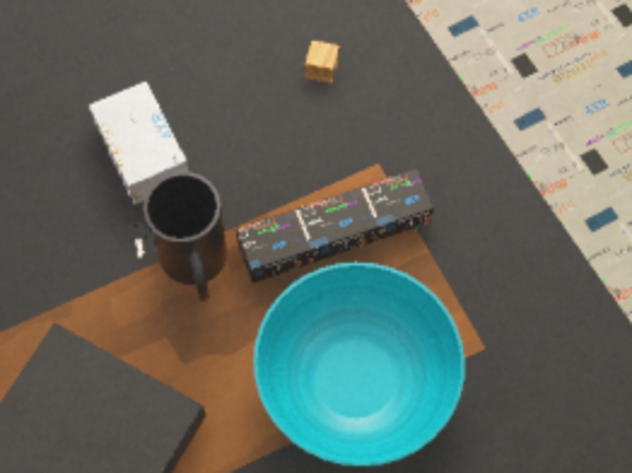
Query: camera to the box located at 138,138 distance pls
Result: 104.9 cm or so.
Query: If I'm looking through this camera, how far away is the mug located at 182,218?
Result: Around 104.4 cm.
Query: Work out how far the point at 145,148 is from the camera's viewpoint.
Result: I'd estimate 104.5 cm.
